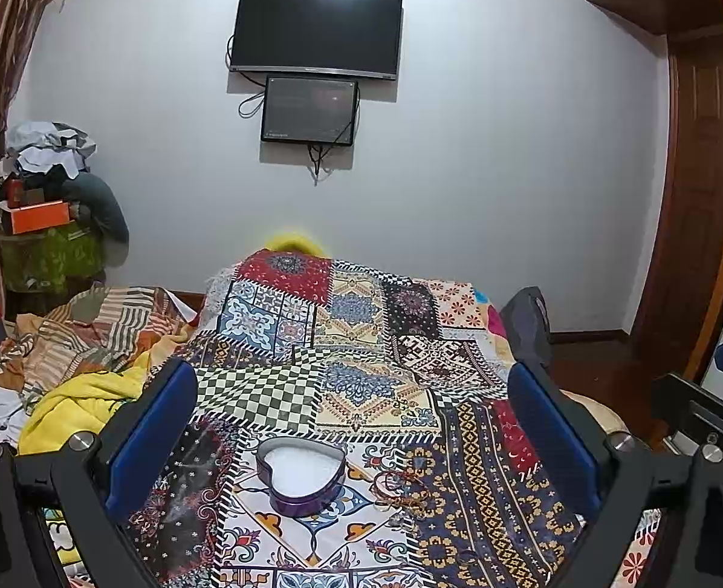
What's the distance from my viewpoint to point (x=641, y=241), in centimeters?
183.5 cm.
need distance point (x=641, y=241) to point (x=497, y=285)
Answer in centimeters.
107.9 cm.
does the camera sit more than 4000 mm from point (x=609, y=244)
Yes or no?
No.
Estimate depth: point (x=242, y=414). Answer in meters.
0.458 m.
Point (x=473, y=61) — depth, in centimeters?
142.9 cm.
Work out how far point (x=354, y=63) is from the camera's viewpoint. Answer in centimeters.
134.9 cm.
